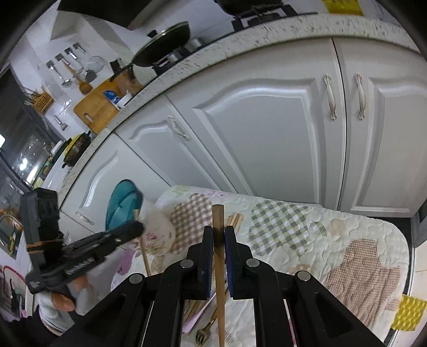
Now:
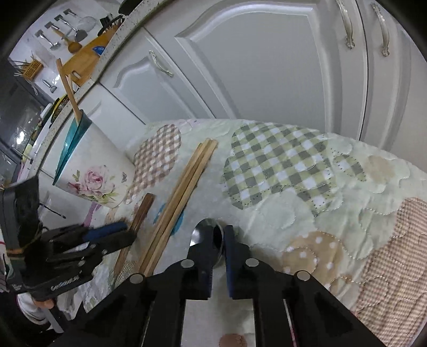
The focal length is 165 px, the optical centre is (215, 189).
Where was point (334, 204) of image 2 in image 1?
[309, 249]
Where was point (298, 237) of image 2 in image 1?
[291, 267]
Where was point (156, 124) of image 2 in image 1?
[185, 189]
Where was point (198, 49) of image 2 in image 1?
[213, 121]
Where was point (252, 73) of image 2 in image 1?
[256, 143]
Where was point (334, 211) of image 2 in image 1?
[308, 253]
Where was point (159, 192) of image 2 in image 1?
hidden
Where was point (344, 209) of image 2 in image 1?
[314, 251]
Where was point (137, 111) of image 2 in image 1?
[150, 162]
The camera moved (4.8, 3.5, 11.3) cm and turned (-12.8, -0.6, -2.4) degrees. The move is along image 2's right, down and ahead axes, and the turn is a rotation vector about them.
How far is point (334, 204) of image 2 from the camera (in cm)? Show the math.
Same point in image 1: (309, 249)
Lens distortion: too large to triangulate
Depth ≈ 9.2 cm
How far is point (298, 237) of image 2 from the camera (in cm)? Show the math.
Same point in image 1: (291, 267)
Lens distortion: too large to triangulate
Depth ≈ 9.8 cm
